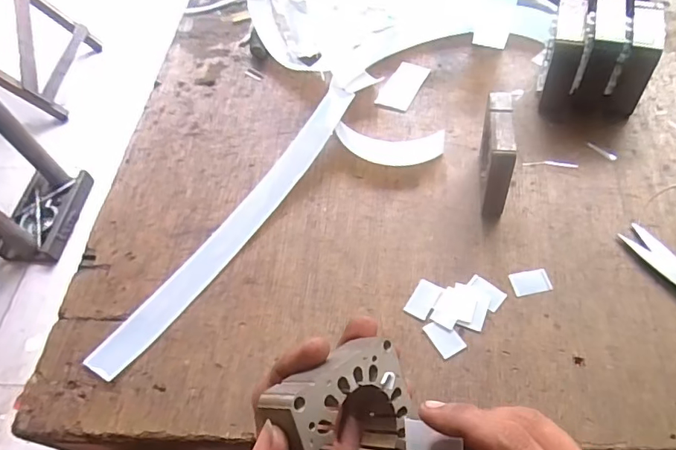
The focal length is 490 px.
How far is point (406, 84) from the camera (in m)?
0.502
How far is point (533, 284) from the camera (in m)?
0.385
